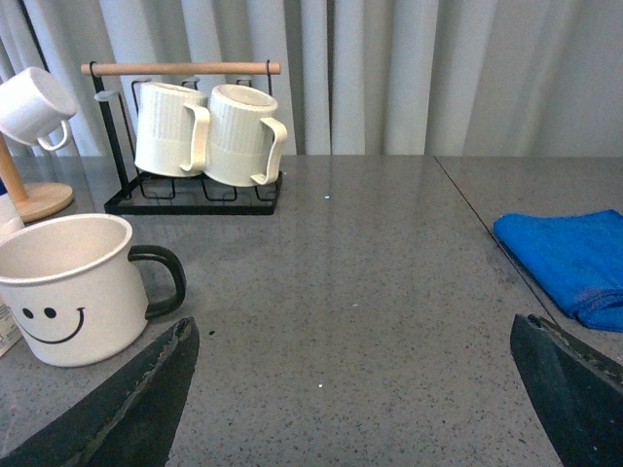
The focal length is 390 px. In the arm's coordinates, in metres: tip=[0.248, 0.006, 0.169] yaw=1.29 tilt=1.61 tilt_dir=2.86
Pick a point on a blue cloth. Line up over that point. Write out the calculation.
Blue cloth: at (569, 257)
Spot straight below the gripper: below the image
Gap right in the image ≈ 0.240 m
Gap up in the image ≈ 0.247 m
Image right, in the arm's axes = (cos(yaw), sin(yaw)) = (cos(1.29), sin(1.29)) = (0.277, 0.961)
Image up, in the arm's axes = (-sin(yaw), cos(yaw)) = (-0.961, 0.277)
Move = gap right × image right + gap up × image up = 0.240 × (0.277, 0.961) + 0.247 × (-0.961, 0.277) = (-0.171, 0.299) m
Target = tip + move = (0.248, 0.006) + (-0.171, 0.299) = (0.077, 0.305) m
Length of the move = √((-0.171)² + 0.299²) = 0.344 m
Already lined up (within 0.02 m)? 0.344 ≥ 0.02, so no
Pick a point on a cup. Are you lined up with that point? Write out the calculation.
Cup: at (67, 286)
Spot straight below the gripper: below the image
Gap right in the image ≈ -0.168 m
Gap up in the image ≈ 0.127 m
Image right, in the arm's axes = (cos(yaw), sin(yaw)) = (cos(1.29), sin(1.29)) = (0.277, 0.961)
Image up, in the arm's axes = (-sin(yaw), cos(yaw)) = (-0.961, 0.277)
Move = gap right × image right + gap up × image up = -0.168 × (0.277, 0.961) + 0.127 × (-0.961, 0.277) = (-0.169, -0.126) m
Target = tip + move = (0.248, 0.006) + (-0.169, -0.126) = (0.079, -0.120) m
Length of the move = √((-0.169)² + (-0.126)²) = 0.211 m
Lined up (within 0.02 m)? 0.211 ≥ 0.02, so no
